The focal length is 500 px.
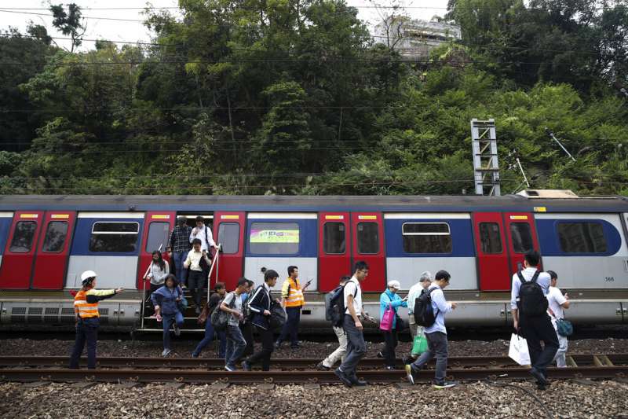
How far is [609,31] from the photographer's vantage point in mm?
36469

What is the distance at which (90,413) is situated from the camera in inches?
257

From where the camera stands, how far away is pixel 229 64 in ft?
91.2

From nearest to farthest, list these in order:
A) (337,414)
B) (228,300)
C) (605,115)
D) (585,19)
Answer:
(337,414) → (228,300) → (605,115) → (585,19)

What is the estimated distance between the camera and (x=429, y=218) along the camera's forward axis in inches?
491

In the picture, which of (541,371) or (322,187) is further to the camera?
(322,187)

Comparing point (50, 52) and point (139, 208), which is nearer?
point (139, 208)

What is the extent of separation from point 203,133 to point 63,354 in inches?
756

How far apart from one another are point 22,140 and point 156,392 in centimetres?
3137

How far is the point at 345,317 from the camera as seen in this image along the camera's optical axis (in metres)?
7.48

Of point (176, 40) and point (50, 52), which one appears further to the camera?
point (50, 52)

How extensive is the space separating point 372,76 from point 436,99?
14.9 feet

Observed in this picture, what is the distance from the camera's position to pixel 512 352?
7.86 meters

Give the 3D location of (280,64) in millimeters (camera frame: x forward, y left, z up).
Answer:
(28250, 1896, 8252)

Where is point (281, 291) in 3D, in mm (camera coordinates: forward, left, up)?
(11383, 746, -1869)

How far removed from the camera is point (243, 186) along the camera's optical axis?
1027 inches

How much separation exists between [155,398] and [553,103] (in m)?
31.4

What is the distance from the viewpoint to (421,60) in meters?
37.5

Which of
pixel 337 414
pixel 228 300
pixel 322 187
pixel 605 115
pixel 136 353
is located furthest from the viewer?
pixel 605 115

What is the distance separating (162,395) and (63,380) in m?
2.03

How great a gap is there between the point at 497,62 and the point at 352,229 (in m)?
31.1

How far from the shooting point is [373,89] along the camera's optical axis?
3291 centimetres

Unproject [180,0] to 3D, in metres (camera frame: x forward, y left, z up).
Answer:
(28.27, 7.56, 11.87)
